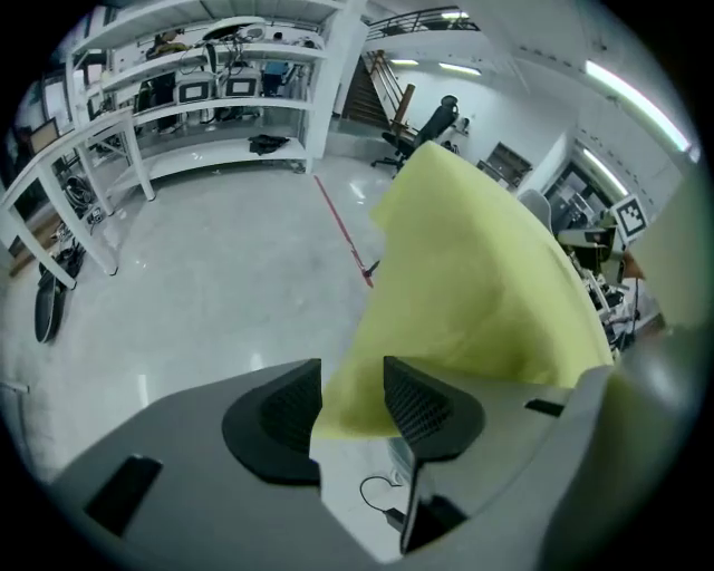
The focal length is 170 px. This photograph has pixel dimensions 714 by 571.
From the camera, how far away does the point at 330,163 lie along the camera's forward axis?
5.465 feet

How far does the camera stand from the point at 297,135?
58.07 inches

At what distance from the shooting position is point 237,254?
2.497 feet

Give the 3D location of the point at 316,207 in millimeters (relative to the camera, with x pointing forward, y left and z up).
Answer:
(1125, 262, 512)

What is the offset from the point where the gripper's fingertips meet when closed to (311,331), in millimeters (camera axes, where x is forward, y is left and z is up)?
(562, 180, -162)

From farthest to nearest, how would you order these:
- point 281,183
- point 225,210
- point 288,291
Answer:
point 281,183 → point 225,210 → point 288,291

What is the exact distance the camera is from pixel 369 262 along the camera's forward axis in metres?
0.974

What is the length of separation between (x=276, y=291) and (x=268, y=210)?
0.614 meters

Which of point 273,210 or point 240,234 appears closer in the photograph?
point 240,234

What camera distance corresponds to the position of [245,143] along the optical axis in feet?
3.702

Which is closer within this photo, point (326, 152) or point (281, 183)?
point (281, 183)

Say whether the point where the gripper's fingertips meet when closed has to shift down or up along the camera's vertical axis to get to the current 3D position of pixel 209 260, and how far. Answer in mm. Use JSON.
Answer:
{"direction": "up", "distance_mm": 153}

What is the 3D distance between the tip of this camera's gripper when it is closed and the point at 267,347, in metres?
0.624

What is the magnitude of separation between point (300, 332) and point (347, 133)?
236.8cm

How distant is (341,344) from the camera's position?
67.8 centimetres

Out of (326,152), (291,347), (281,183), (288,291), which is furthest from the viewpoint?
(326,152)

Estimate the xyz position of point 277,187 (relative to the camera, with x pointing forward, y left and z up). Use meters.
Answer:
(1.152, 0.592, 0.719)

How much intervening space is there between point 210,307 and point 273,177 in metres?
1.169

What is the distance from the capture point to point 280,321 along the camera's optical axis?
0.657m

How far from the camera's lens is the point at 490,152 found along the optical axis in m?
2.458

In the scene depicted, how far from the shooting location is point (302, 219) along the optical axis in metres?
1.027

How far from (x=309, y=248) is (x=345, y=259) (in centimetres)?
20.8

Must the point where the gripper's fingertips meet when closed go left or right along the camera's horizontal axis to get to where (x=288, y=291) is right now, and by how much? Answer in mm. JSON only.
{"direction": "left", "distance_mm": 304}

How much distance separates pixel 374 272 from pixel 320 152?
165.3 centimetres

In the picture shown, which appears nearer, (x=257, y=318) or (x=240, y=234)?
(x=257, y=318)

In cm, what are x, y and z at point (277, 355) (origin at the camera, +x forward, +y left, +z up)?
(58.4, 29.2, -29.0)

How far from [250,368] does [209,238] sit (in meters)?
0.744
